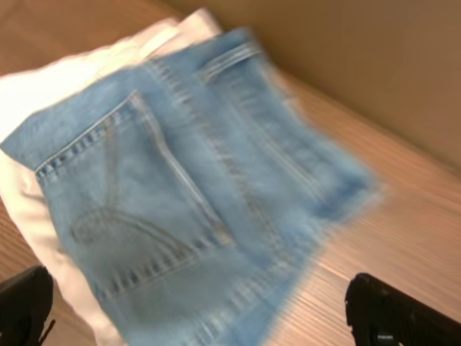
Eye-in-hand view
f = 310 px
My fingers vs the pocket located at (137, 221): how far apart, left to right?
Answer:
0.050 meters to the left.
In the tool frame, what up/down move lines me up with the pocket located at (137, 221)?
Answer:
0.069 meters down.
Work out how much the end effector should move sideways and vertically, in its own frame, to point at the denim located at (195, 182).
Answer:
0.005 meters to the left / 0.044 meters down.
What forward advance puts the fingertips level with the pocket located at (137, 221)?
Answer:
0.133 meters.
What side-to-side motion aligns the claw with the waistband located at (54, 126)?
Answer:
0.118 meters to the left.
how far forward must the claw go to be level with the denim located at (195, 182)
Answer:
0.151 meters.
